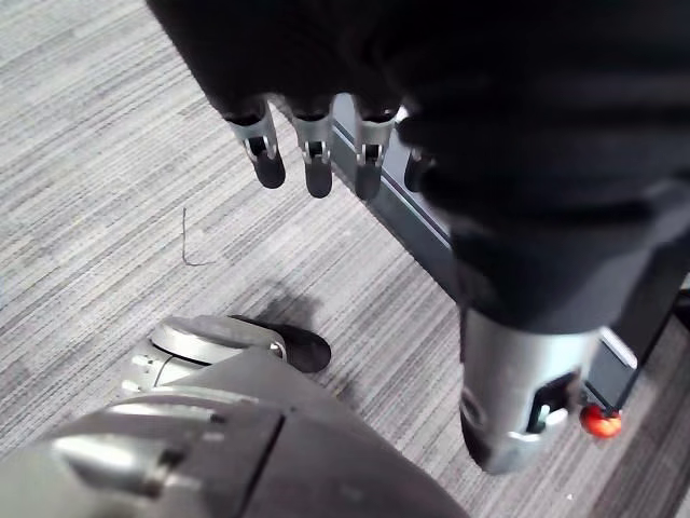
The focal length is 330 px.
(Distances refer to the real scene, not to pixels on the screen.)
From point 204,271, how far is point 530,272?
56.2cm

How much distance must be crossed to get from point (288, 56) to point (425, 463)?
61.5cm

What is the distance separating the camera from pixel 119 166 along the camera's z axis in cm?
56.0

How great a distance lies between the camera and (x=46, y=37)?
1.937 feet

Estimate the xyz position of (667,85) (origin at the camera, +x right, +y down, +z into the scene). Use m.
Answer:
(0.046, -0.027, 0.047)

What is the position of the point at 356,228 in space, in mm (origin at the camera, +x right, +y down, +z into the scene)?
(3, -76, 615)

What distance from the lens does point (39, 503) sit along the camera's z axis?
112 millimetres

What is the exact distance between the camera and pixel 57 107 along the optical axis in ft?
1.854

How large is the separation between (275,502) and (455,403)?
526mm

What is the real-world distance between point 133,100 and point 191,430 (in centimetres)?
66.8

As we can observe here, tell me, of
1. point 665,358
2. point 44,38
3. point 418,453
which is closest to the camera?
point 418,453

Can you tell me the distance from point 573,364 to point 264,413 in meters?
0.130

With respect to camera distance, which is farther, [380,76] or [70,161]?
[70,161]

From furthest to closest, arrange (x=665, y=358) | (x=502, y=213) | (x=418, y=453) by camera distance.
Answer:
(x=665, y=358) → (x=418, y=453) → (x=502, y=213)

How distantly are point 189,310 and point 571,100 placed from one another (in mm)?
579

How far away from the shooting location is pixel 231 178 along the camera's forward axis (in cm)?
59.1

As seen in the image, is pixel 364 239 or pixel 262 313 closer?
pixel 262 313

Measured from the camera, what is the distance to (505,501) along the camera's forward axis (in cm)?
55.0

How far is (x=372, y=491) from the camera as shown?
12.6 cm

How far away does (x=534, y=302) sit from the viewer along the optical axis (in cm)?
7.3

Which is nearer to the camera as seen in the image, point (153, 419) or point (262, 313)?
point (153, 419)

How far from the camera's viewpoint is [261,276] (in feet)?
1.854

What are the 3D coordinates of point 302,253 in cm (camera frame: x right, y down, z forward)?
(-9.4, -2.8, 58.7)
